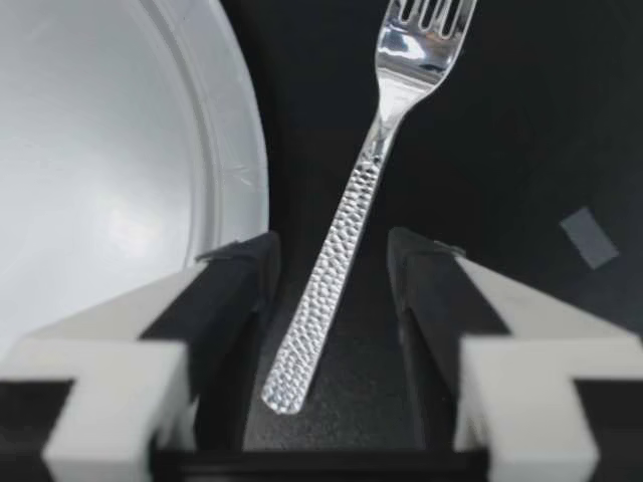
Q1. distance from camera to the handle located at (347, 242)? Don't guess: give "can't see it" if it isn't shown.
A1. 224 mm.

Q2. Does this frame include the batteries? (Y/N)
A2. N.

